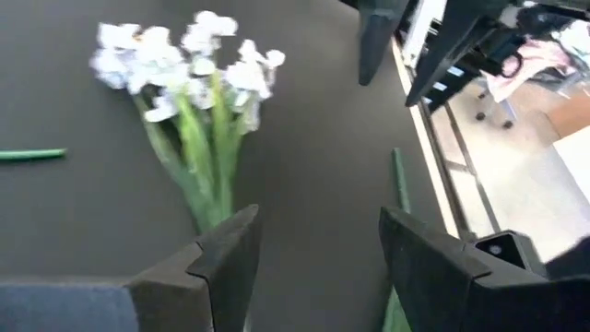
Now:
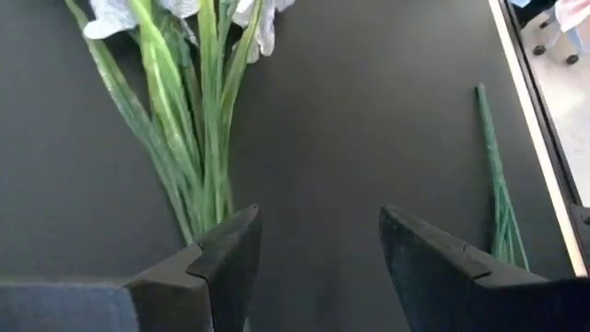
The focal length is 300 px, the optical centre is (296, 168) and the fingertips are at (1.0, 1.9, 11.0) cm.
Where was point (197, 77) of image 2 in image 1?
[213, 145]
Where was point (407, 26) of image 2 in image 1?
[346, 110]
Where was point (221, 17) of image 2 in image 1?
[227, 108]
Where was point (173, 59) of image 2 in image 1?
[200, 133]
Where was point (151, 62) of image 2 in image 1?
[184, 137]
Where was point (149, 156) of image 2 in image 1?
[182, 193]
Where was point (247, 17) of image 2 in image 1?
[241, 107]
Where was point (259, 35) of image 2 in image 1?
[249, 118]
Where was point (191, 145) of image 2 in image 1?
[209, 186]
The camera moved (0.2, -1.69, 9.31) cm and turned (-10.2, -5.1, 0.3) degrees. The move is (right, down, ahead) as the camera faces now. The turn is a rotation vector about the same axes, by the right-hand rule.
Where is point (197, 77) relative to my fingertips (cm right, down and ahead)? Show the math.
In image 1: (213, 145)
Lens distortion: small
Without the rotation = (213, 145) rotated by (10.2, 5.1, -0.3) degrees = (239, 91)
Shift in x = 239 - 197 = 42 px
Pixels from centre = 239 - 296 = -57 px
Depth = (focal length * move right - pixels from centre * move ahead) / shift = (300 * 0.2 - (-57) * 9.31) / 42 = (60 - (-530.67)) / 42 = 590.67 / 42 = 14.1 cm
Right of the camera = (x - centre x) * depth / focal length = (197 - 296) * 14.1 / 300 = -4.7 cm
Down from the camera = (y - centre y) * depth / focal length = (77 - 168) * 14.1 / 300 = -4.3 cm
From the fingertips = (right, down, depth) - fingertips = (-4.7, -4.3, 14.1) - (1.0, 1.9, 11.0) = (-5.7, -6.2, 3.1) cm
Would the fingertips close on that exact spot? no
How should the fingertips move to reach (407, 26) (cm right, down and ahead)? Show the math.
In image 1: (346, 110)
Lens distortion: small
Without the rotation = (346, 110) rotated by (10.2, 5.1, -0.3) degrees = (377, 50)
Shift in x = 377 - 407 = -30 px
Pixels from centre = 377 - 296 = 81 px
Depth = (focal length * move right - pixels from centre * move ahead) / shift = (300 * 0.2 - 81 * 9.31) / (-30) = (60 - 754.11) / (-30) = -694.11 / (-30) = 23.1 cm
Right of the camera ~ 8.6 cm
Down from the camera ~ -11.1 cm
From the fingertips = (right, down, depth) - fingertips = (8.6, -11.1, 23.1) - (1.0, 1.9, 11.0) = (7.6, -13.0, 12.1) cm
Would the fingertips close on that exact spot? no
